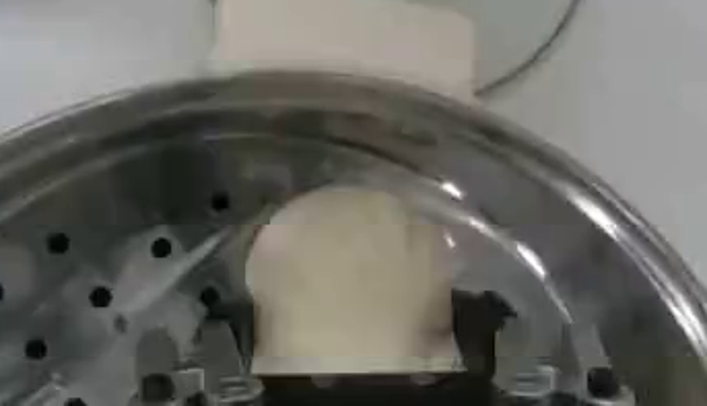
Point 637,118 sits 0.455 meters from the camera.
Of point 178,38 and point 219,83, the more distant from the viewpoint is point 178,38.
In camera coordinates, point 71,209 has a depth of 0.207 meters.
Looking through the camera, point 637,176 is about 0.452 meters away.
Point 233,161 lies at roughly 0.215 meters from the camera.
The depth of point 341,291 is 0.191 meters.
